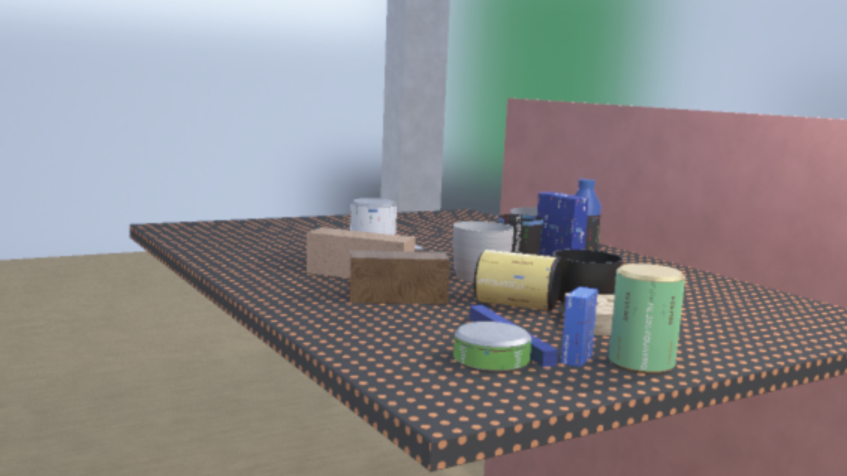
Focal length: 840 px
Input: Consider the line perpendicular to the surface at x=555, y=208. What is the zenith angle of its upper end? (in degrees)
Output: 90 deg
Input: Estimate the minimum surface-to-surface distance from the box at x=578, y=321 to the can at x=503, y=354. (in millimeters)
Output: 36 mm
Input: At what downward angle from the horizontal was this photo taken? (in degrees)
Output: 10 deg
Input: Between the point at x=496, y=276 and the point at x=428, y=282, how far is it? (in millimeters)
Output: 94 mm
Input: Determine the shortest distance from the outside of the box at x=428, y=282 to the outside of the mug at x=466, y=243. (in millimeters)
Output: 95 mm
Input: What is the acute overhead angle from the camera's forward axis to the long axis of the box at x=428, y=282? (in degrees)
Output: 84 deg
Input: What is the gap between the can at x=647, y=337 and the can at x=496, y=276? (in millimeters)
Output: 171 mm
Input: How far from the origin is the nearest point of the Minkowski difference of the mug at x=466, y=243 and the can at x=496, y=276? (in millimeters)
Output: 69 mm
